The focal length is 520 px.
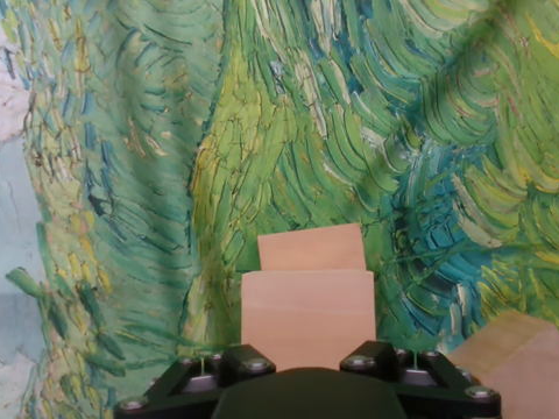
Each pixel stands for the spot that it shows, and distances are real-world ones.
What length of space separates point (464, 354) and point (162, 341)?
0.651 ft

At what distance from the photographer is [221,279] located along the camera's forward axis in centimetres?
35.4

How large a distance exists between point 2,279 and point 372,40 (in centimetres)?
29.3

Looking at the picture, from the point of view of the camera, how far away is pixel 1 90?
0.357 meters

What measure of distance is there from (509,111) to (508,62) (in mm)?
37

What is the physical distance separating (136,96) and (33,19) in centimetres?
8.5

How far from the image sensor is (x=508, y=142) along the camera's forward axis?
372 millimetres

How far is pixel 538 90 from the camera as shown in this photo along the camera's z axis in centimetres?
37.6

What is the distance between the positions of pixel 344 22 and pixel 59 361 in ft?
0.971

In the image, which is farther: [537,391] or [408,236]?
[408,236]

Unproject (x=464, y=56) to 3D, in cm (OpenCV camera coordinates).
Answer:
(13.3, -11.0, 37.0)

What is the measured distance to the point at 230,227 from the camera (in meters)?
0.358

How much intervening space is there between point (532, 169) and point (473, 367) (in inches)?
5.98

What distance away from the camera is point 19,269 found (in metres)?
0.349

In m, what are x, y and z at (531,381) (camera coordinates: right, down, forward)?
(0.148, 0.101, 0.303)

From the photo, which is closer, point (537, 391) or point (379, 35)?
point (537, 391)

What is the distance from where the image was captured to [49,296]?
13.69 inches

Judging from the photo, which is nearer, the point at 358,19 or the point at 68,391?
the point at 68,391

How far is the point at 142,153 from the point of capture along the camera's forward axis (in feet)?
1.166

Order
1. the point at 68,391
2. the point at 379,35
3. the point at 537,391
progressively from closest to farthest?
1. the point at 537,391
2. the point at 68,391
3. the point at 379,35

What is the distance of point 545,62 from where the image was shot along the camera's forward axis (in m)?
0.378

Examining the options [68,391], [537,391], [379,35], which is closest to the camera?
[537,391]

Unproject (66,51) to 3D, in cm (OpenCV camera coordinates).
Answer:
(-14.1, -10.5, 36.1)
